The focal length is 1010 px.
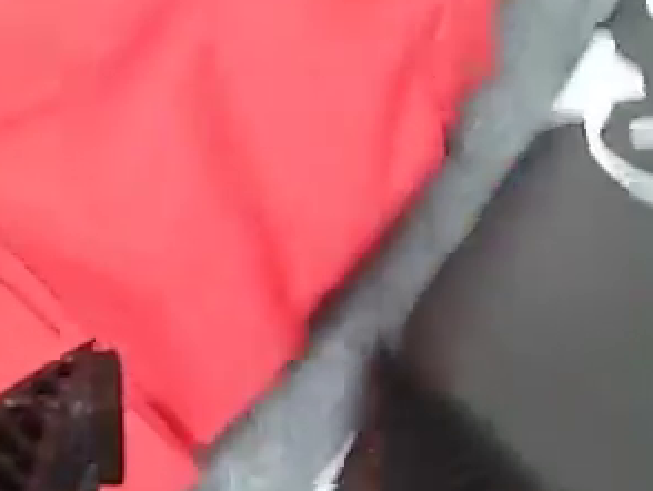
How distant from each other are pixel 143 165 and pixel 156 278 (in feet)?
0.085

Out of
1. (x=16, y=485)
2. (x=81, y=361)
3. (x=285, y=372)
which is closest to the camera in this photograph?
(x=16, y=485)

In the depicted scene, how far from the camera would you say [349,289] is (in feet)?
0.795

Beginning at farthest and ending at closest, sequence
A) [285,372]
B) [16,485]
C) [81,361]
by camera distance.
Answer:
[285,372] > [81,361] > [16,485]

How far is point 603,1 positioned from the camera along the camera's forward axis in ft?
0.839

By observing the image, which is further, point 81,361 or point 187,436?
point 187,436

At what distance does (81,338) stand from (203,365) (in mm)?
29

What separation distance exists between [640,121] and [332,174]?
0.215ft

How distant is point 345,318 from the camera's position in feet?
0.797

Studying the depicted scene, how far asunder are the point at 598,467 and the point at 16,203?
0.433 ft

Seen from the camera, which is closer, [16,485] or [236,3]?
[16,485]

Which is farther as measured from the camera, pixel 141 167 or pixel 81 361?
pixel 141 167

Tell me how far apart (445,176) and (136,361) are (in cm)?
8.5

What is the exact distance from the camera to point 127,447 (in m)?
0.228

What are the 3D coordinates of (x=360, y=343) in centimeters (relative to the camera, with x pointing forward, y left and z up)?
(24.5, -0.8, -2.3)

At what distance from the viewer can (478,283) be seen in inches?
8.44

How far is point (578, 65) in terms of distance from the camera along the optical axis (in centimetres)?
23.7

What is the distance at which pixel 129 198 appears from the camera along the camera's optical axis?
0.219 metres

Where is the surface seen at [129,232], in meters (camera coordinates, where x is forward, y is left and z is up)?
(0.220, 0.043, 0.003)

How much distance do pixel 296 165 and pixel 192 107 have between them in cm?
2.7

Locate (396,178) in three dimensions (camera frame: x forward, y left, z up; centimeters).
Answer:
(23.6, -1.6, 1.5)

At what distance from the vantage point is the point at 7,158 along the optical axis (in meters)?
0.212

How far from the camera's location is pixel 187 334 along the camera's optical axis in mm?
230
